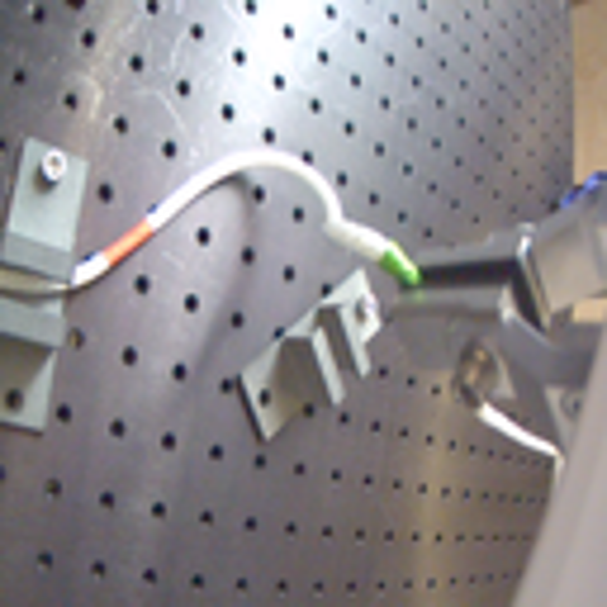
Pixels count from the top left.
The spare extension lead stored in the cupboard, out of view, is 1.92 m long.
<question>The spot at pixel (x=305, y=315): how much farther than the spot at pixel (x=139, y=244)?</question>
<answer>51 millimeters</answer>
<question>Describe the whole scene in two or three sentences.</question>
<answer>A white cable with an orange band and a green end curves across a perforated metal board, from a grey bracket on the left to a gripper on the right. A second grey bracket sits near the middle with nothing in its slot. Another white cable is partly visible at the lower right.</answer>
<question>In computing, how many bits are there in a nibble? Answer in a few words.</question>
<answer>Four bits</answer>
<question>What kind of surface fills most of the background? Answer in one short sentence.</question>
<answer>It is a metal board with a regular grid of holes.</answer>
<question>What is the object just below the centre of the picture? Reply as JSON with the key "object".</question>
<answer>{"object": "grey slotted bracket"}</answer>
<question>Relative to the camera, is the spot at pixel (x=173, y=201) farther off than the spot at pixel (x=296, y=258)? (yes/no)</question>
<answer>no</answer>
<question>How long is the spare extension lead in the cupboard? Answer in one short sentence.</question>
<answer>The spare extension lead is 1.92 m long.</answer>
